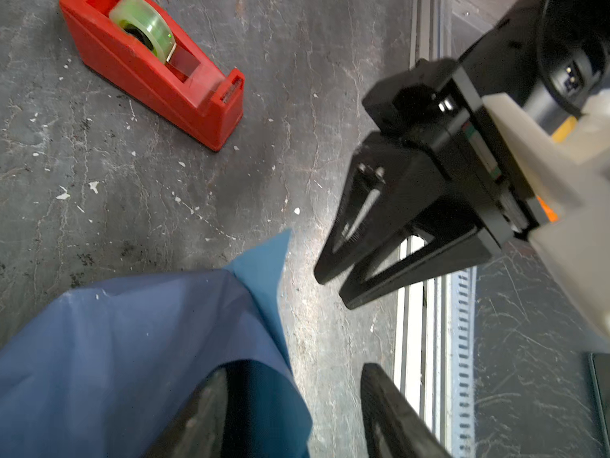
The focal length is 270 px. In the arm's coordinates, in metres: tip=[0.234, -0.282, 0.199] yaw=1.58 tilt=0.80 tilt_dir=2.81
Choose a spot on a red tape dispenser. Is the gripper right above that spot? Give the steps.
Red tape dispenser: at (132, 43)
Going straight down, the gripper lands at: (233, 339)
Error right in the picture ≈ -0.104 m
Error up in the picture ≈ 0.228 m
Picture right, in the arm's axes = (cos(yaw), sin(yaw)) = (cos(1.58), sin(1.58)) = (-0.009, 1.000)
Picture up, in the arm's axes = (-sin(yaw), cos(yaw)) = (-1.000, -0.009)
Move = error right * picture right + error up * picture up = -0.104 * (-0.009, 1.000) + 0.228 * (-1.000, -0.009) = (-0.227, -0.106) m
New position = tip + move = (0.234, -0.282) + (-0.227, -0.106) = (0.007, -0.388) m
Length of the move = sqrt((-0.227)^2 + (-0.106)^2) = 0.251 m
Lined up (within 0.02 m)? 0.251 >= 0.02, so no
